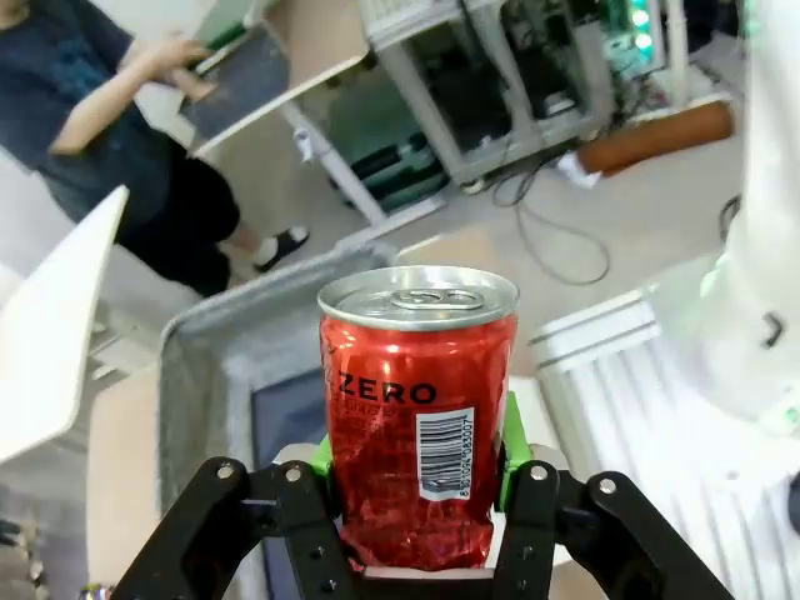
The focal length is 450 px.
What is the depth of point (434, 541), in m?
0.114
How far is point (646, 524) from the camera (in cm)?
9.0
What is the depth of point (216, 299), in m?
0.422
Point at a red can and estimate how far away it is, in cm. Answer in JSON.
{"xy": [418, 338], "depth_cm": 10.1}
